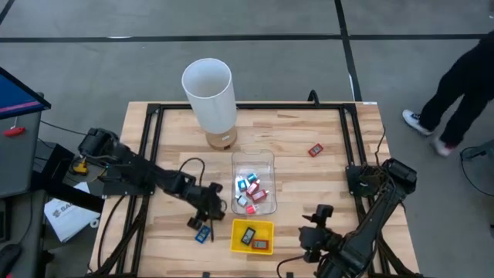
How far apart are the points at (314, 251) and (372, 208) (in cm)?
24.1
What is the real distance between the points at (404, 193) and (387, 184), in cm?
3.9
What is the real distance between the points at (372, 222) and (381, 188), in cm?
8.9
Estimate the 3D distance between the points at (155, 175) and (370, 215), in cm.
59.2
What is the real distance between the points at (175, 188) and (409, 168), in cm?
66.3
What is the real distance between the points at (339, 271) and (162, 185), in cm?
53.8
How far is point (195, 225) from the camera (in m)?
0.837
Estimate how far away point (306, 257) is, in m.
0.737
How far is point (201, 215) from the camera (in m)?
0.866
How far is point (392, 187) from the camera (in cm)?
59.3
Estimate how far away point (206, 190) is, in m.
0.763
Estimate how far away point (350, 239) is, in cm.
58.5
